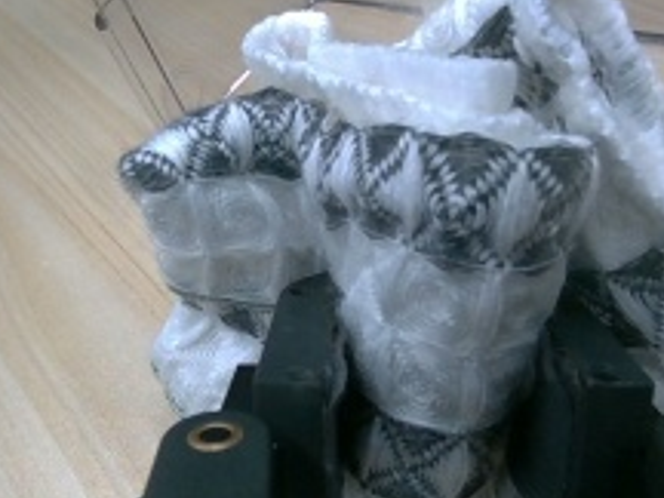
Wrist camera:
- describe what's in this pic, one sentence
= A bunched-up white and dark grey patterned fabric item sits on a light wood-grain surface, with black gripper jaws around part of it.
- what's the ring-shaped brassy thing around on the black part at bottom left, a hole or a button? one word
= hole
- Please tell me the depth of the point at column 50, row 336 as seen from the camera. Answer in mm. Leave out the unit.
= 153
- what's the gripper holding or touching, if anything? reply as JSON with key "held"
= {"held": "patterned fabric"}
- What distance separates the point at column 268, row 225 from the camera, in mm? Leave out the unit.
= 87
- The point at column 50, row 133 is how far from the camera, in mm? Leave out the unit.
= 204
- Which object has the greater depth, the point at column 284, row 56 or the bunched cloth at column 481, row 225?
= point at column 284, row 56
